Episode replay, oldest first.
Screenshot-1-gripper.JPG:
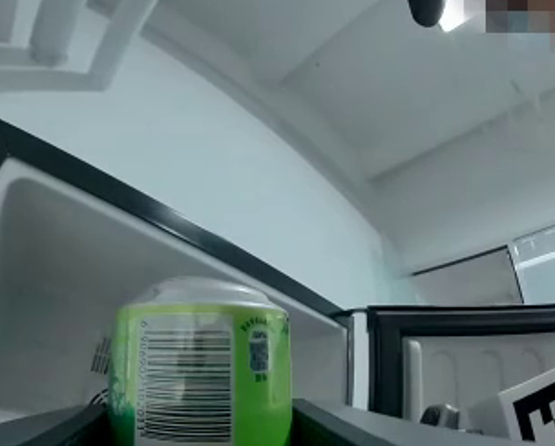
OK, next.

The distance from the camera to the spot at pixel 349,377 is 302 millimeters.
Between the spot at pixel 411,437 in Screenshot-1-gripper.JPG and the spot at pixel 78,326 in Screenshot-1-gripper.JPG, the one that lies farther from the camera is the spot at pixel 78,326 in Screenshot-1-gripper.JPG.
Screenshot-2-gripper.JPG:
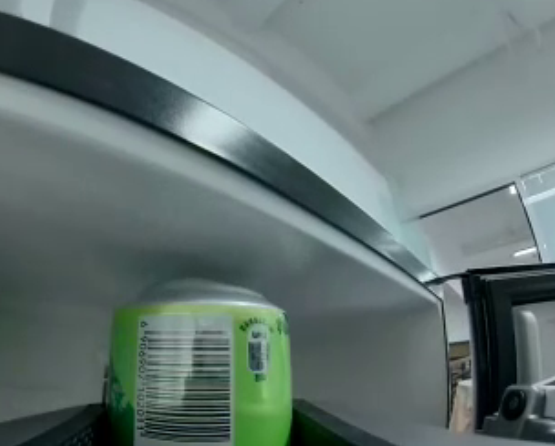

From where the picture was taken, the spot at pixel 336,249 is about 112 millimeters away.
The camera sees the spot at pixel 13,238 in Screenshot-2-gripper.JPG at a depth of 65 millimeters.
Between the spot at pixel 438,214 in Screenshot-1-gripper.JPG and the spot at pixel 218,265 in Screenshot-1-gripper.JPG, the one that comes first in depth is the spot at pixel 218,265 in Screenshot-1-gripper.JPG.
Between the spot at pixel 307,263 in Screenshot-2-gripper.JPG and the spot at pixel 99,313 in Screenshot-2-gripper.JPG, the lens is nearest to the spot at pixel 307,263 in Screenshot-2-gripper.JPG.
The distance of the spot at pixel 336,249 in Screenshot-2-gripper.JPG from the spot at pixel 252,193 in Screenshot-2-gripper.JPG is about 48 millimeters.
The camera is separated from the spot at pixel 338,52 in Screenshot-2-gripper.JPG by 2200 millimeters.
